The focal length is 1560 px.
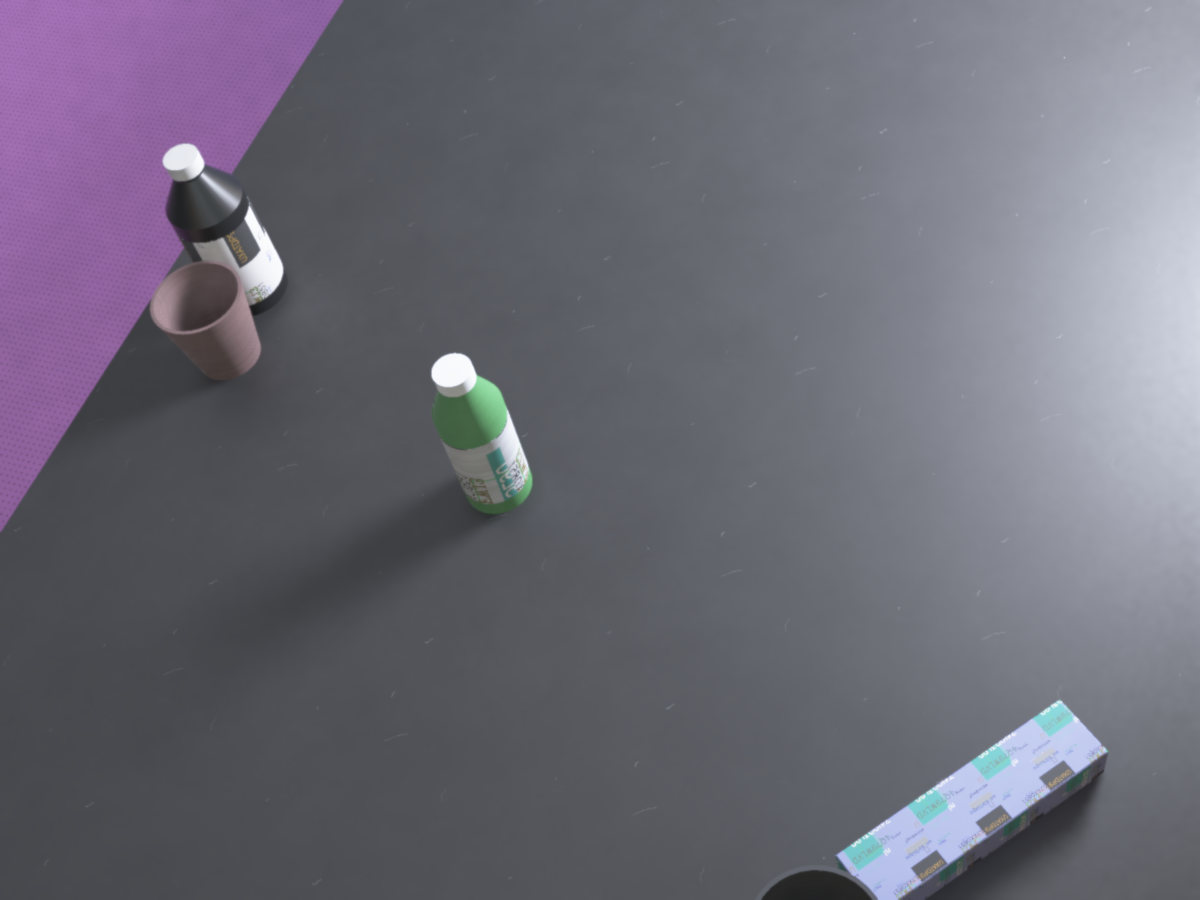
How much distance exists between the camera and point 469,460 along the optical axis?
3.889ft

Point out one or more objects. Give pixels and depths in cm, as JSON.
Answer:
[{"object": "box", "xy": [977, 808], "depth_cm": 101.0}, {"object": "bottle", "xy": [222, 226], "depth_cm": 132.5}]

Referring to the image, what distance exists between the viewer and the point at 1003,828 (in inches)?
39.56

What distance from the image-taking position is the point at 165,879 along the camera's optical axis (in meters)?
1.117

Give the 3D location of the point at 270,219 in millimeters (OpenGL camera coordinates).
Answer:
(-312, 219, -1482)

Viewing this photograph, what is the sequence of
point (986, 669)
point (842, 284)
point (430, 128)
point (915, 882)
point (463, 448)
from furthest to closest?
1. point (430, 128)
2. point (842, 284)
3. point (463, 448)
4. point (986, 669)
5. point (915, 882)

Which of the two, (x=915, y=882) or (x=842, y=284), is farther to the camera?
(x=842, y=284)

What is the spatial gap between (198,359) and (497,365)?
0.259 m

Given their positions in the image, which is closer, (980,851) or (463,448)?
(980,851)

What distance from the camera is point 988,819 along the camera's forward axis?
1.005 meters

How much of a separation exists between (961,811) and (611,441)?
41.8 centimetres

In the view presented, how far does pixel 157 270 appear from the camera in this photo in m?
2.376

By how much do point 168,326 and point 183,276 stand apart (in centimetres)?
4.6

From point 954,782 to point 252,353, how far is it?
2.322 feet

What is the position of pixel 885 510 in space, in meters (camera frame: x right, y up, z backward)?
(0.217, -0.046, -1.188)

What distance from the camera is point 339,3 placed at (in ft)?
8.750

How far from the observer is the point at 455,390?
113.3 cm

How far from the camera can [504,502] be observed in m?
1.236
